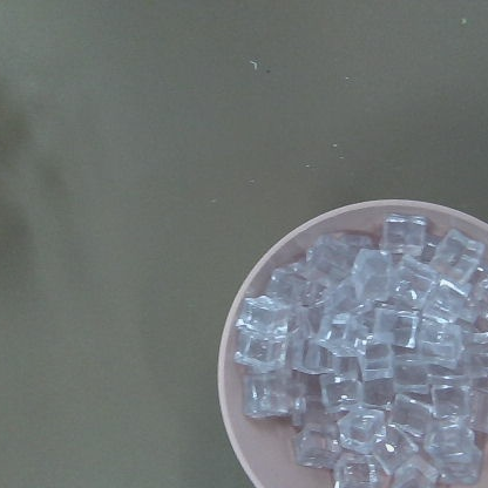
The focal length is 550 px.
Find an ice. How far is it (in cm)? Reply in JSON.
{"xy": [357, 475], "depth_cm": 34.8}
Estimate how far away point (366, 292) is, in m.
0.32
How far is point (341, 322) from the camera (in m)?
0.34
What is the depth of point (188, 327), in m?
0.41
